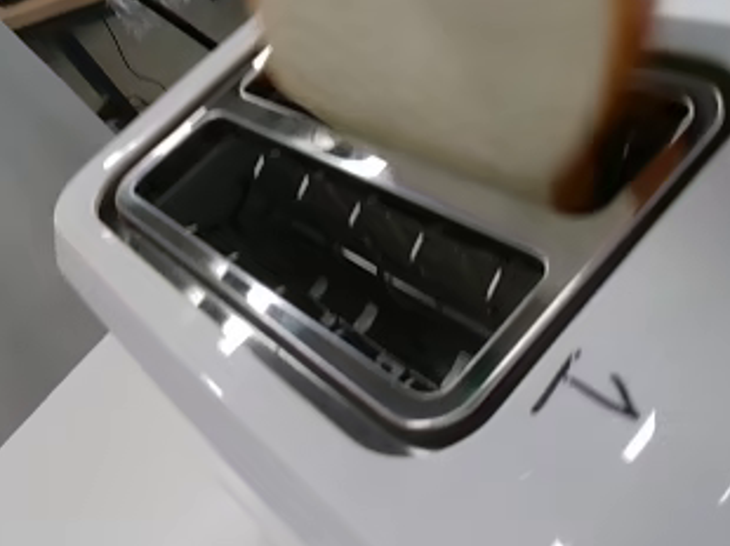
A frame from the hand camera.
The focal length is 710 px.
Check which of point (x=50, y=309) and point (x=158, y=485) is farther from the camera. point (x=50, y=309)
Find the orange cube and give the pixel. Orange cube not visible.
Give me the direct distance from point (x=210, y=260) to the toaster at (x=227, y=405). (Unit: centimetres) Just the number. 4.6
